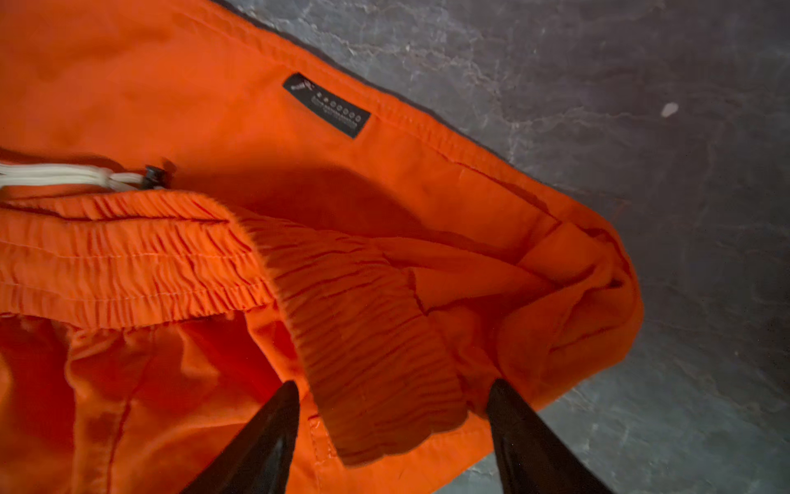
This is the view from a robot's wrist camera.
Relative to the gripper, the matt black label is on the left.
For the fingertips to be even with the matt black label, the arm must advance 8.0 centimeters.
